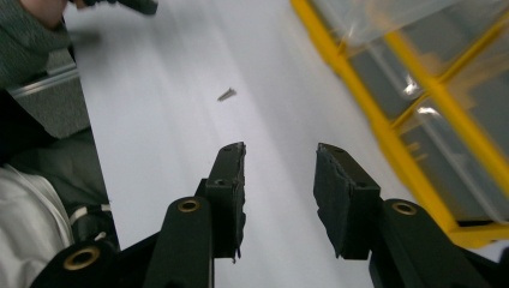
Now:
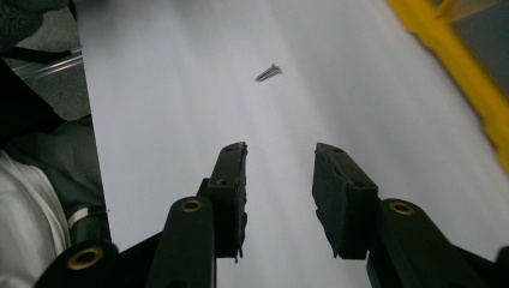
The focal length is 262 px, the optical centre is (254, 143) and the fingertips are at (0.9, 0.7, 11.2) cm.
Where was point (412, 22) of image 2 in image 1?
[326, 56]
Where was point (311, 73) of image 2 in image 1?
[258, 94]
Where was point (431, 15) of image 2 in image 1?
[335, 52]
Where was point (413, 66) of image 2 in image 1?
[329, 87]
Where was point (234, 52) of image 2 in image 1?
[201, 78]
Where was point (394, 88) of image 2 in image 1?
[316, 103]
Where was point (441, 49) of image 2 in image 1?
[344, 76]
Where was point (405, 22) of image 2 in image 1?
[322, 55]
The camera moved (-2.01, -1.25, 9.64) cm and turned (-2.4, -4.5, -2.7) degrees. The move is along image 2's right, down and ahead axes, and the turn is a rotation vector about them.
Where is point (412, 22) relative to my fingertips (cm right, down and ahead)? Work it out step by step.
In image 1: (326, 56)
Lens distortion: small
Without the rotation = (326, 56) rotated by (2.4, 4.5, 2.7) degrees = (354, 45)
Parallax in x = 354 − 412 = -58 px
Pixels from centre = 354 − 254 = 100 px
Depth = (focal length × move right − pixels from centre × move ahead) / parallax = (262 × (-2.01) − 100 × 9.64) / (-58) = (-526.62 − 964) / (-58) = -1490.62 / (-58) = 25.7 cm
Right of the camera ≈ 15.7 cm
Down from the camera ≈ -12.1 cm
From the fingertips = (right, down, depth) − fingertips = (15.7, -12.1, 25.7) − (0.9, 0.7, 11.2) = (14.8, -12.8, 14.5) cm
Between the fingers? no
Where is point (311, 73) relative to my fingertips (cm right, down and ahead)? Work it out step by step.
In image 1: (258, 94)
Lens distortion: small
Without the rotation = (258, 94) rotated by (2.4, 4.5, 2.7) degrees = (281, 83)
Parallax in x = 281 − 311 = -30 px
Pixels from centre = 281 − 254 = 27 px
Depth = (focal length × move right − pixels from centre × move ahead) / parallax = (262 × (-2.01) − 27 × 9.64) / (-30) = (-526.62 − 260.28) / (-30) = -786.9 / (-30) = 26.2 cm
Right of the camera = (x − centre x) × depth / focal length = (311 − 254) × 26.2 / 262 = 5.7 cm
Down from the camera = (y − centre y) × depth / focal length = (73 − 143) × 26.2 / 262 = -7.0 cm
From the fingertips = (right, down, depth) − fingertips = (5.7, -7.0, 26.2) − (0.9, 0.7, 11.2) = (4.8, -7.7, 15.0) cm
Between the fingers? no
